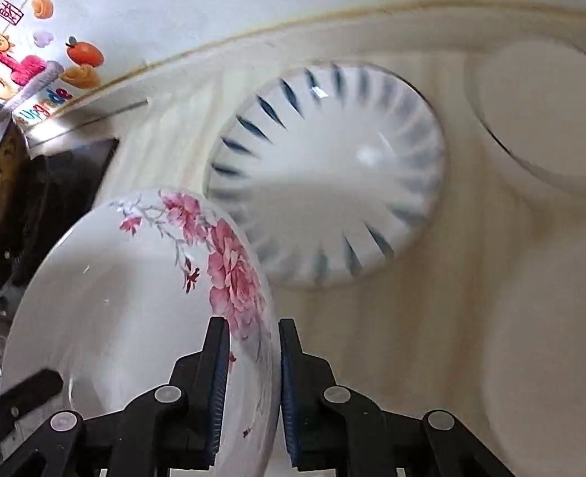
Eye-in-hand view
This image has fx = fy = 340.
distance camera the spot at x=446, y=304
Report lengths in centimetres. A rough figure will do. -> 19 cm
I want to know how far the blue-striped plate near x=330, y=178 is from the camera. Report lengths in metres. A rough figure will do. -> 0.25 m
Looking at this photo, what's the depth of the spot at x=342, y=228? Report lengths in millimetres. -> 235 mm
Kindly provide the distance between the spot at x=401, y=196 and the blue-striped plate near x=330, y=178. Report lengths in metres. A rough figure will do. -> 0.06 m
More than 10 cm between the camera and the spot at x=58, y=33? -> yes
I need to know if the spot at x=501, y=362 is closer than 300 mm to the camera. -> yes
